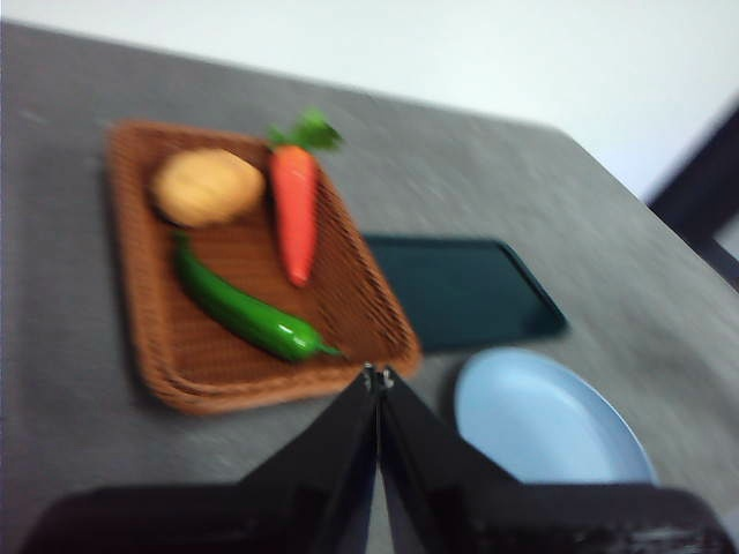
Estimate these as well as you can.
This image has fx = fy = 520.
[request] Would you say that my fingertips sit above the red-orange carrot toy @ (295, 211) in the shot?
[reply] no
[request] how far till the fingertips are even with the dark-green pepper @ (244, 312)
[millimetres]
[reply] 236 mm
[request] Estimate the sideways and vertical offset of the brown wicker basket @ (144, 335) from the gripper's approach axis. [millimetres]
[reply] left: 137 mm / down: 68 mm
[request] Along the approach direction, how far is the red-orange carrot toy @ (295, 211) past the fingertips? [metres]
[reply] 0.352 m
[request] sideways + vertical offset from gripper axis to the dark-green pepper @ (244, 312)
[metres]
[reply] left: 0.098 m / down: 0.086 m
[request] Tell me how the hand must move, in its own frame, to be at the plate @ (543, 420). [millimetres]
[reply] right: 155 mm / down: 227 mm / forward: 301 mm
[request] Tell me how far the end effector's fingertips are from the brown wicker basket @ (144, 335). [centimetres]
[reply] 22.4 cm
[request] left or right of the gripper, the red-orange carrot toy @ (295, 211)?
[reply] left
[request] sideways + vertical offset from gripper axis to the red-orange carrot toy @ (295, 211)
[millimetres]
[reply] left: 75 mm / down: 39 mm
